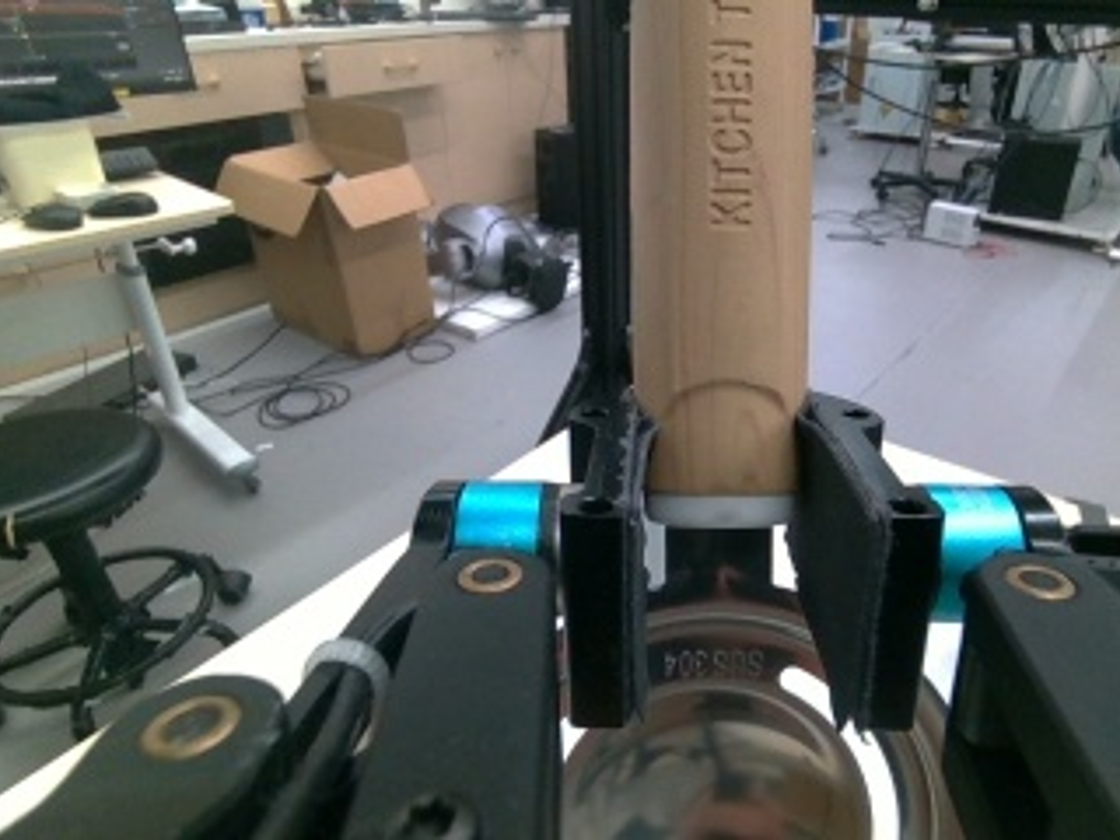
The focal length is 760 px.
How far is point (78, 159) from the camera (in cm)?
139.5
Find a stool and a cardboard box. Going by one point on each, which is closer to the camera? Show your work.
Stool: at (33, 481), depth ≈ 99.5 cm
Cardboard box: at (327, 194), depth ≈ 201.3 cm
Depths: 99.5 < 201.3
Closer: stool
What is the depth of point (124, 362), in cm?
215.8
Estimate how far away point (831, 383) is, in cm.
221.0
